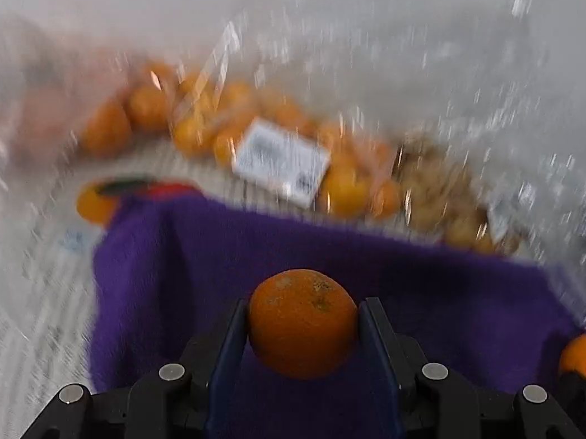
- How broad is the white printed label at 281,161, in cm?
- About 6.3 cm.
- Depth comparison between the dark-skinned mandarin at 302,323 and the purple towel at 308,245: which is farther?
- Looks like the purple towel.
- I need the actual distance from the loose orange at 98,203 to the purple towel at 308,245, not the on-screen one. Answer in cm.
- About 13.7 cm apart.
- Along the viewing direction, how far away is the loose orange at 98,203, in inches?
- About 7.6 in.
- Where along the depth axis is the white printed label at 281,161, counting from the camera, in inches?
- It's about 9.0 in away.
